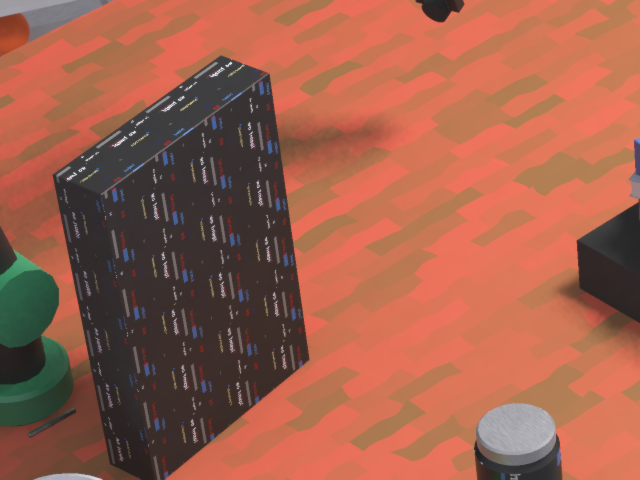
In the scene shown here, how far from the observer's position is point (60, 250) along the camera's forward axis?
2742 millimetres

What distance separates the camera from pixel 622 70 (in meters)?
2.892

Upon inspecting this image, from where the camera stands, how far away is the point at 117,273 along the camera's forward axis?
90.80 inches

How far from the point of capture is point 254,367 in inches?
98.33

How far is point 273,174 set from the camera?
242.8 cm

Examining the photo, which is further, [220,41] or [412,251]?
[220,41]

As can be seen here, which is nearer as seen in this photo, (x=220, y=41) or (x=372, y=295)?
(x=372, y=295)

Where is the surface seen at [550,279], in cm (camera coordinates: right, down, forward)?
(21.4, 3.7, 262.0)

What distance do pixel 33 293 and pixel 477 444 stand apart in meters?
0.435

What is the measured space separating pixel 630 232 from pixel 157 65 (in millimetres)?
649

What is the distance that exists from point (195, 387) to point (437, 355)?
24.1 cm

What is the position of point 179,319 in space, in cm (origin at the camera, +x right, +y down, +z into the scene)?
(-11.9, 6.7, 239.1)

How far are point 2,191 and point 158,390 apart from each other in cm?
50.4

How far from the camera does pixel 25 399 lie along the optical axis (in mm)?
2509

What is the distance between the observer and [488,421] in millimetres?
2297

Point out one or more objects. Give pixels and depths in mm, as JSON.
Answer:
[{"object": "jar", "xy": [517, 445], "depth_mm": 2269}]

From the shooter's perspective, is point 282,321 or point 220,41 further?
point 220,41

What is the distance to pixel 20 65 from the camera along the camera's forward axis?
3.025 m
